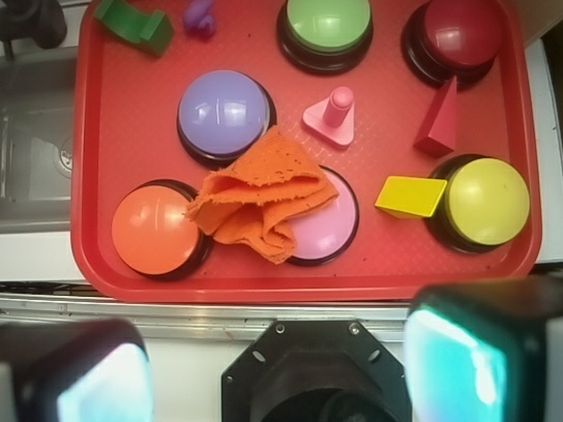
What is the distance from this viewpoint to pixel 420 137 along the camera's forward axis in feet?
0.977

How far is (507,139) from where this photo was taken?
31.3 centimetres

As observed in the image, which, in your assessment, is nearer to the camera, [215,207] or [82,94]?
[215,207]

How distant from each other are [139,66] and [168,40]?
0.036 metres

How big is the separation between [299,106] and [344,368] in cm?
22.0

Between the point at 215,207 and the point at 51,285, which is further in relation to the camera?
the point at 51,285

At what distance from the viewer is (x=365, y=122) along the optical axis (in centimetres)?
30.8

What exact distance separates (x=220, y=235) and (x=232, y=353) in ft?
0.357

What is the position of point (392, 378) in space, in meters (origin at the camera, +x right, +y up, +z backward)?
(0.092, -0.137, -0.273)

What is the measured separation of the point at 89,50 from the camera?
30.2cm

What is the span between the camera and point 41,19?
0.983ft

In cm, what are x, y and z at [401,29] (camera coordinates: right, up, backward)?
(11.3, 17.2, -31.6)

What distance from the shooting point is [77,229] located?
0.286 metres

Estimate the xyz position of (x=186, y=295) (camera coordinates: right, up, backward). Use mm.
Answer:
(-80, -71, -286)

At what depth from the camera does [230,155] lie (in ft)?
0.933

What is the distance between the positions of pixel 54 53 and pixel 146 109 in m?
0.123

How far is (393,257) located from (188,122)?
0.687 feet

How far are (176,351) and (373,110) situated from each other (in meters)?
0.276

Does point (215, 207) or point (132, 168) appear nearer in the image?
point (215, 207)

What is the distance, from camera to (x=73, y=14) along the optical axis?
0.326 metres

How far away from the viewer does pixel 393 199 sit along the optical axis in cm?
28.6
